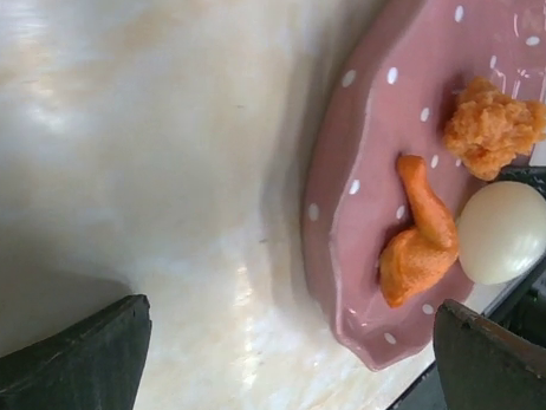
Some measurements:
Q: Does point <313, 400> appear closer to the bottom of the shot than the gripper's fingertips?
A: yes
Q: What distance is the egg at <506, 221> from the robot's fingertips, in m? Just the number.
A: 0.164
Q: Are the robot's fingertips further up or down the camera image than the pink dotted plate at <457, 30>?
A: down
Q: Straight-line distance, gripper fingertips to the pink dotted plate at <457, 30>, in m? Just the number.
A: 0.154
